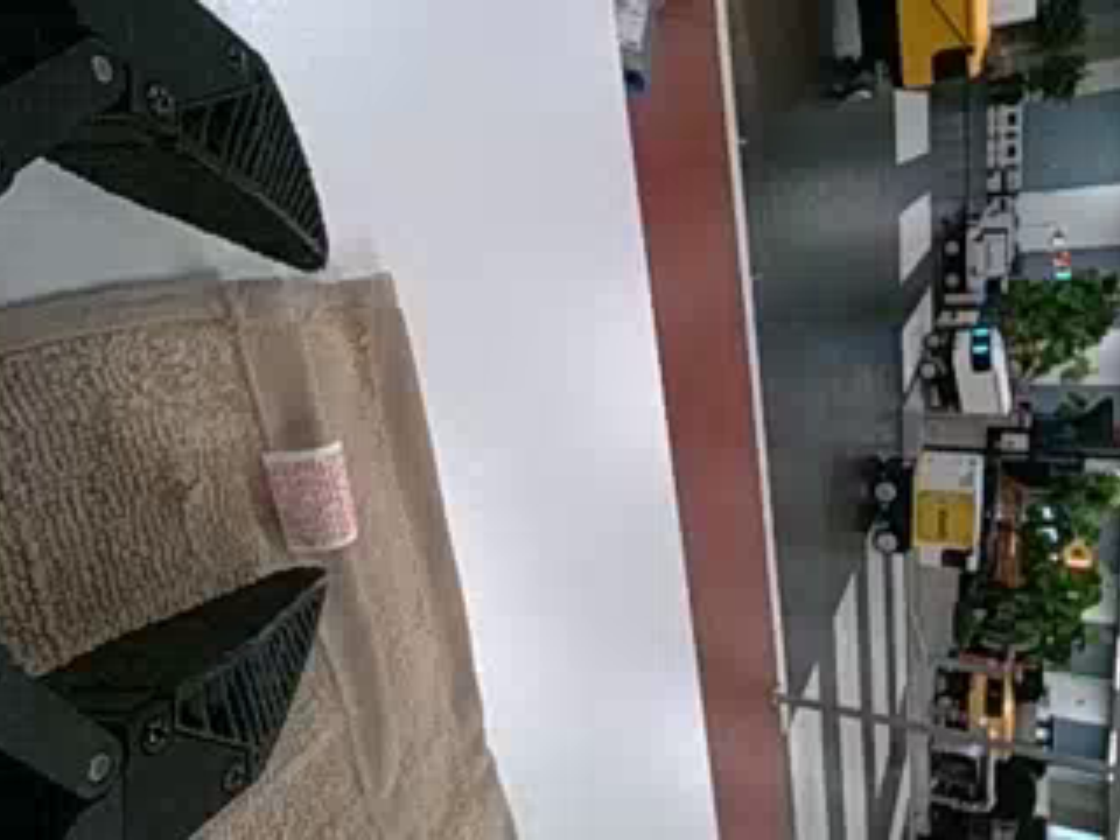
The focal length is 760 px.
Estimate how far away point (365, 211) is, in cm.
21.9
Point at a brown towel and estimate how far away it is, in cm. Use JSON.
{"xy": [162, 379], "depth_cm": 16.8}
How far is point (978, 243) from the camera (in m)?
8.261
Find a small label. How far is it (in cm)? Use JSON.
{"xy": [306, 481], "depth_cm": 19.0}
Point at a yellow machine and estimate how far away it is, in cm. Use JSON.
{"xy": [946, 36], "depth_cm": 370.2}
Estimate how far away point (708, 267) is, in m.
2.633
